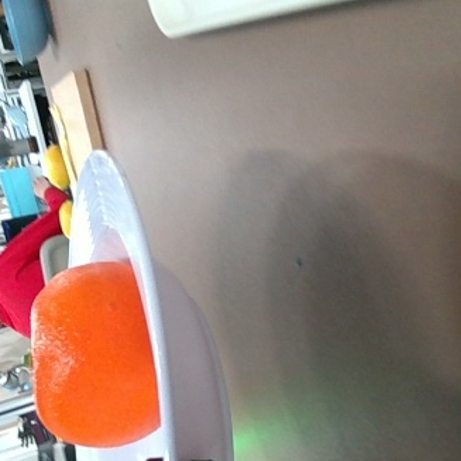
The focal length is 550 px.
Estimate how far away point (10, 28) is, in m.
0.869
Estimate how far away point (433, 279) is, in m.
0.175
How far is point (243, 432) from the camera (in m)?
0.409
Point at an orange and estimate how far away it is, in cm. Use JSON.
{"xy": [93, 363], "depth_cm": 18.7}
